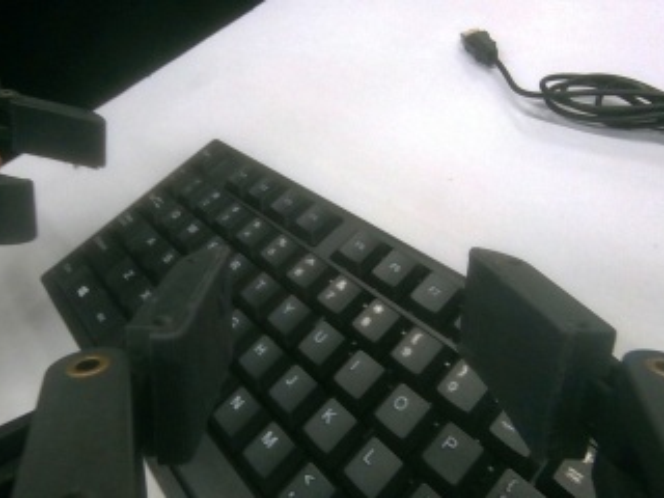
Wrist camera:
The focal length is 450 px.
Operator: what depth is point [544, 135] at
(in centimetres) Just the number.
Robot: 23.9
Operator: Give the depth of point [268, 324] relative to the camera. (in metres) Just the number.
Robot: 0.176
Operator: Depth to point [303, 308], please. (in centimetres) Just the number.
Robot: 17.5
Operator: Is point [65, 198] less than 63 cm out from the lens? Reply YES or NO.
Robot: YES
